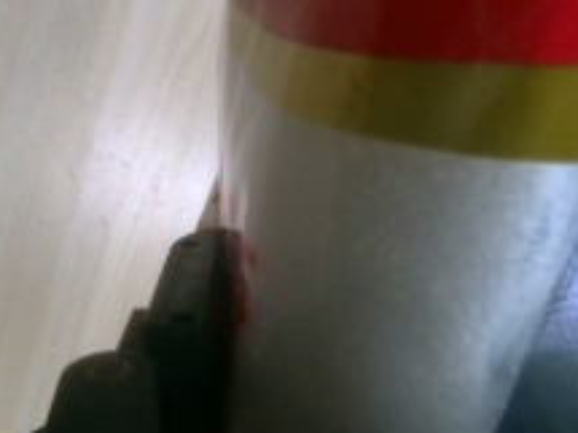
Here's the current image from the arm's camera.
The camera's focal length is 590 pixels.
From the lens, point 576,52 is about 49 mm away.
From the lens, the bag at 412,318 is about 58 mm away.
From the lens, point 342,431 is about 62 mm away.
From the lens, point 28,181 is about 223 mm away.
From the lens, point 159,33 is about 285 mm away.
